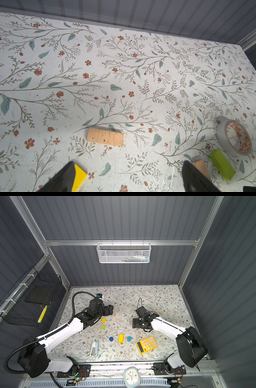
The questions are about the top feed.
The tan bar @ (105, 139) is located 0.167 m from the end effector's fingertips.
